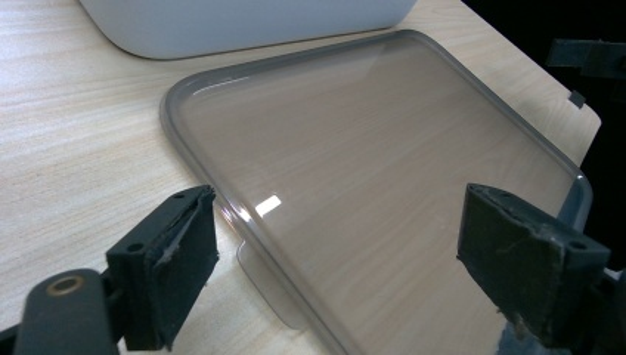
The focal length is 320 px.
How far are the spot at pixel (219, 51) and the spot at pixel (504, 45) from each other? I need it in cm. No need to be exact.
48
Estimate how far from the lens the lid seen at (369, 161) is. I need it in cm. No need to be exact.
21
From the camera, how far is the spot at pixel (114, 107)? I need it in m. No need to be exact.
0.16
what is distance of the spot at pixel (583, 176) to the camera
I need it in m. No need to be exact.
0.32
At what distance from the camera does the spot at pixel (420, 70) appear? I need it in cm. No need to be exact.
32
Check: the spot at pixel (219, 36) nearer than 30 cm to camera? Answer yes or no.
yes
